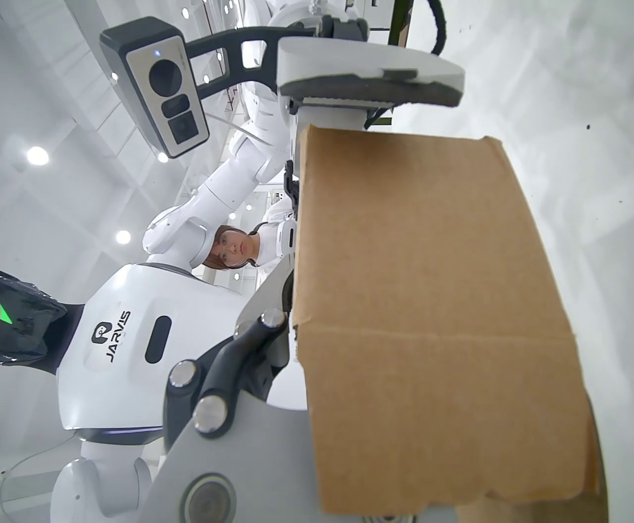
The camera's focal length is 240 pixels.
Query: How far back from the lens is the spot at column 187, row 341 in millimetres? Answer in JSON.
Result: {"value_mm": 366}
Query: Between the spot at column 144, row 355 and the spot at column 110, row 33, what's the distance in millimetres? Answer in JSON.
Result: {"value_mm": 375}
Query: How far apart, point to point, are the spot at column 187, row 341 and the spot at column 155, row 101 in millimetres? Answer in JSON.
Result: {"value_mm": 350}
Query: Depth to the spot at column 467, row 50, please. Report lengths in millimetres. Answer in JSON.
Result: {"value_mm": 252}
